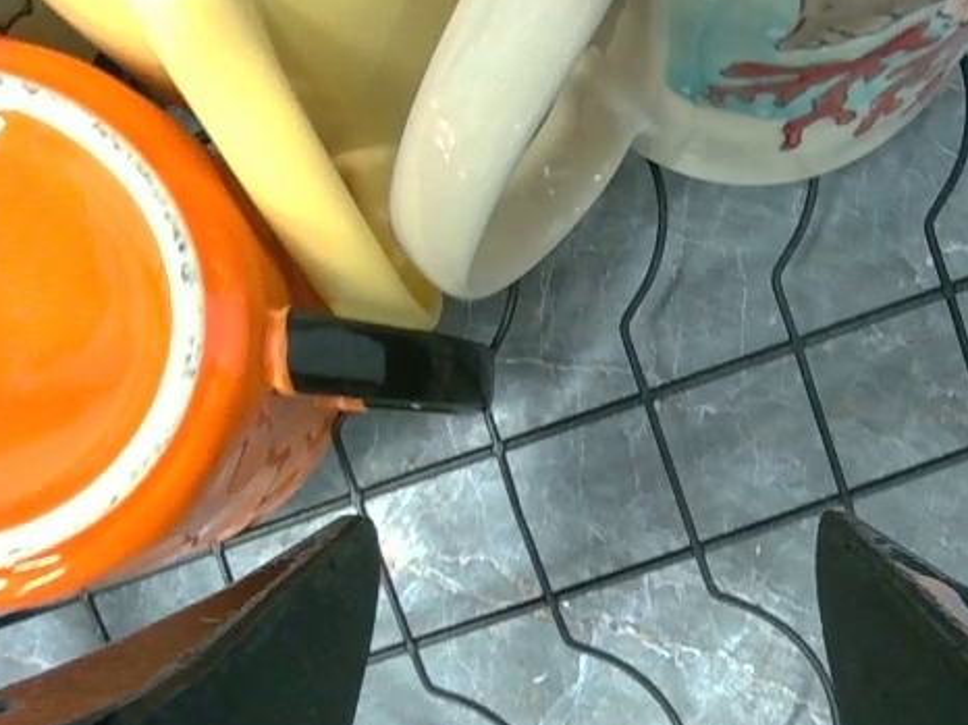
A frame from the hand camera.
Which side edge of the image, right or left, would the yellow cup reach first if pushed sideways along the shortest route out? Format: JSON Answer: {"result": "left"}
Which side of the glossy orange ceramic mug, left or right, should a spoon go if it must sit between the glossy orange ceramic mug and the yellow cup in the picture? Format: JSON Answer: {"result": "right"}
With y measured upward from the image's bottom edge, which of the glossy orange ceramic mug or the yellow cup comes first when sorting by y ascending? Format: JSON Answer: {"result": "the glossy orange ceramic mug"}
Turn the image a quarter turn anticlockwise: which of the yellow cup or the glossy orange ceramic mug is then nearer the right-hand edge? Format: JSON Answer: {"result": "the glossy orange ceramic mug"}
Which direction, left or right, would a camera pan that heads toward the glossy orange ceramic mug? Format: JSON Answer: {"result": "left"}
